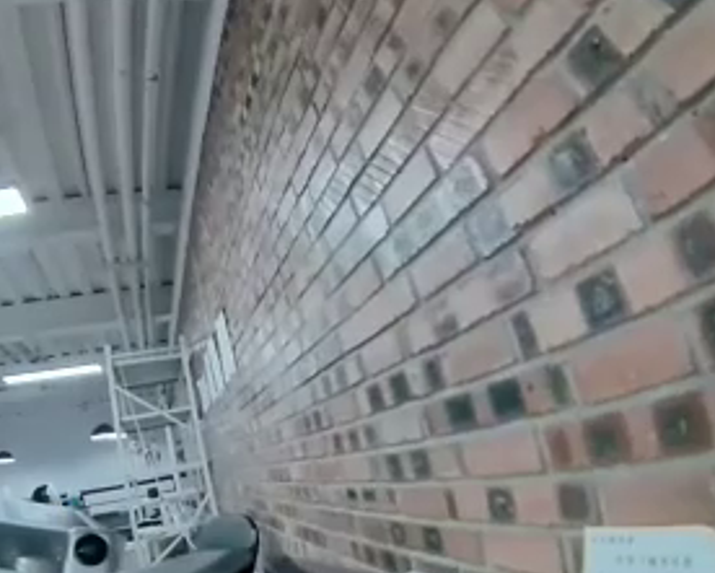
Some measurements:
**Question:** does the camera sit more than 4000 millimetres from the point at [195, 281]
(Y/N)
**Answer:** N

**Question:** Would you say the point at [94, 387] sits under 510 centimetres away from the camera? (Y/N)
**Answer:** Y

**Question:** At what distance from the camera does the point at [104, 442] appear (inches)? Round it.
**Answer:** Roughly 141 inches from the viewpoint.

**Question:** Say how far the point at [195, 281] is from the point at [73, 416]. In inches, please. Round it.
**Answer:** About 118 inches, straight-line.

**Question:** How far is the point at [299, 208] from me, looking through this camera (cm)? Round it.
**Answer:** Its depth is about 88 centimetres.

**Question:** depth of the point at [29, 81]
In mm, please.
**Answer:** The point at [29, 81] sits about 1497 millimetres away.

